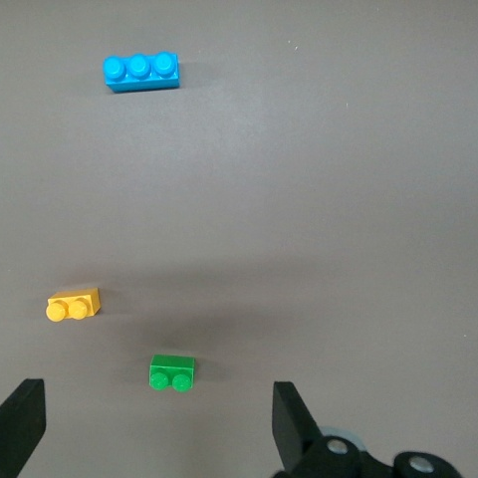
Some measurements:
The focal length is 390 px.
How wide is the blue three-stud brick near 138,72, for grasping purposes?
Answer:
About 4.3 centimetres, judging by the image.
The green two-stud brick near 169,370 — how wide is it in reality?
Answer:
That'd be about 4.3 centimetres.
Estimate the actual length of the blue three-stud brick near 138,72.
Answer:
I'd put the blue three-stud brick near 138,72 at 9.2 centimetres.
